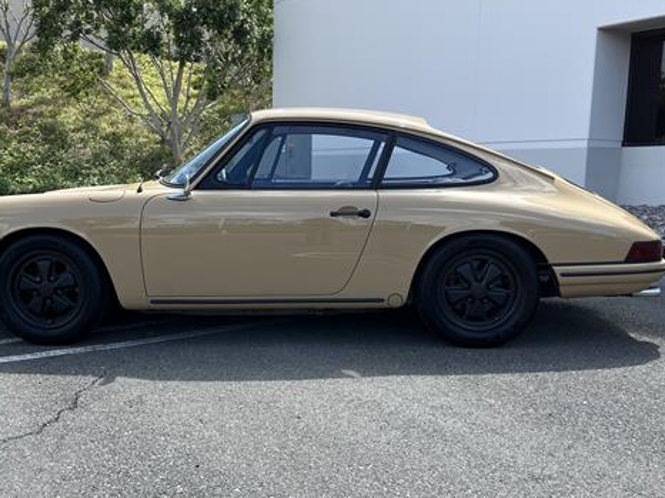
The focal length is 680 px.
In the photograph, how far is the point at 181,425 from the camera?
2902 millimetres

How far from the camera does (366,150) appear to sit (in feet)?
13.5

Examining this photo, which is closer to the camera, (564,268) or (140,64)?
(564,268)

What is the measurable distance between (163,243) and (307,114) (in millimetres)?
1169

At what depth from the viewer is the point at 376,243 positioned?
3.94 metres

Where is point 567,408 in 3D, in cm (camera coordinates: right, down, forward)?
(109, 75, 325)

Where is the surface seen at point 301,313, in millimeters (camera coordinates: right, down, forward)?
(-184, 383, 4040)

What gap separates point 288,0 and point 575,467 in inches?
611

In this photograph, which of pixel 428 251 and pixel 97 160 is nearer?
pixel 428 251

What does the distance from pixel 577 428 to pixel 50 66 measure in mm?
17044

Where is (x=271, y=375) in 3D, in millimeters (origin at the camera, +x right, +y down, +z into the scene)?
(-321, 671, 3562)

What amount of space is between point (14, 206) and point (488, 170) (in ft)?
9.27

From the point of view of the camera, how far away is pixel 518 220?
4.00 metres

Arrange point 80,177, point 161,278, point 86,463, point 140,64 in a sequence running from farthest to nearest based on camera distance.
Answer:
point 140,64
point 80,177
point 161,278
point 86,463

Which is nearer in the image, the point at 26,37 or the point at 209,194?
the point at 209,194

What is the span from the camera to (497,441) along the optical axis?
2.87 m

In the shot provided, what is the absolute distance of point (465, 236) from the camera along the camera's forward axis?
4.02 m

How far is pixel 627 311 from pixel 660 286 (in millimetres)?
1223

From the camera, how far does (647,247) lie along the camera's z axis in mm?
4111

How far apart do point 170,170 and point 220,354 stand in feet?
4.83

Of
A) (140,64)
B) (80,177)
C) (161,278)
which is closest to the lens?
(161,278)

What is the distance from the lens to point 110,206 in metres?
3.85

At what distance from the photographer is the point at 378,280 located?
4.00 metres
